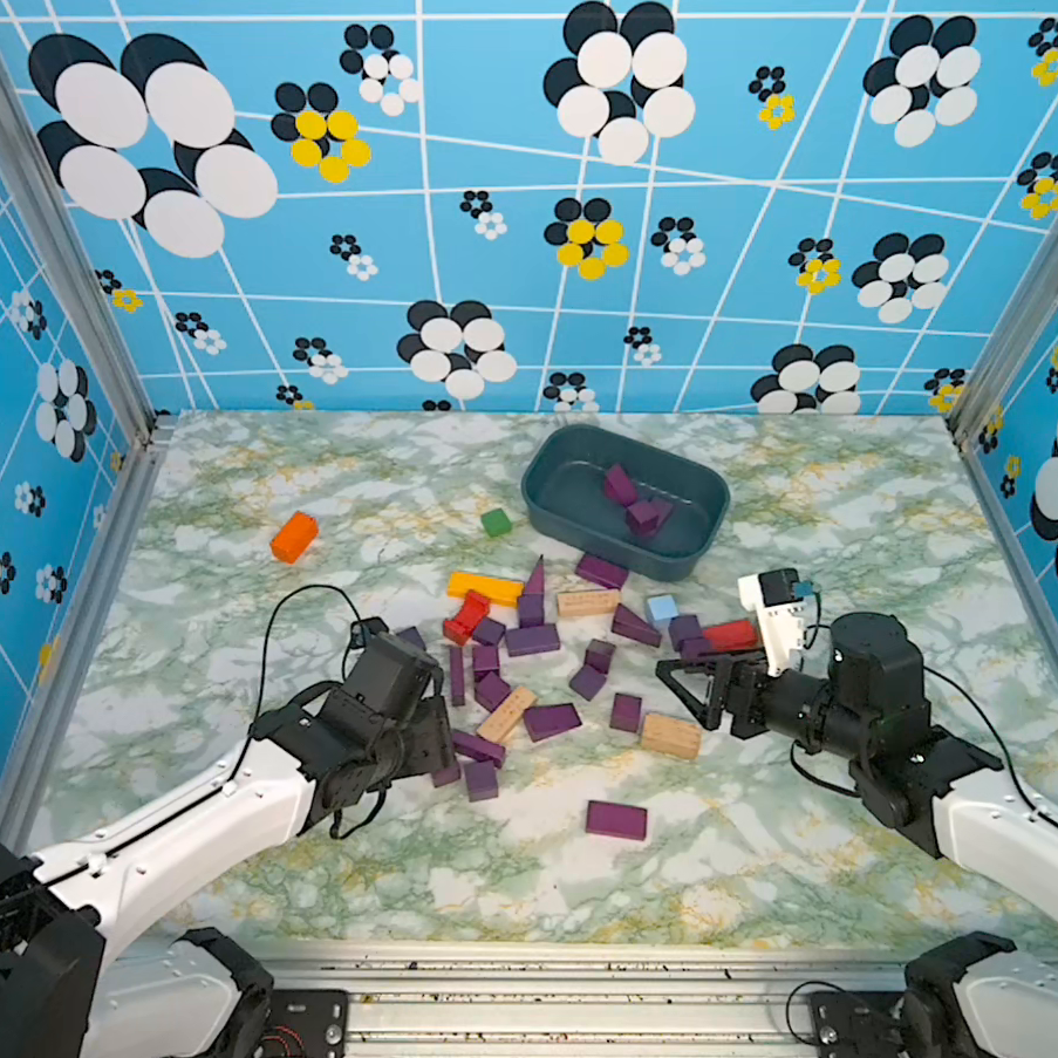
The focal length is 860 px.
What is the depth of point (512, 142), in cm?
95.7
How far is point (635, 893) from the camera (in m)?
0.83
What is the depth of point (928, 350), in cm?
117.6
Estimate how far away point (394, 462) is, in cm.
118.1
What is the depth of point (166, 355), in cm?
118.5
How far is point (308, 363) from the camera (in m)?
1.20
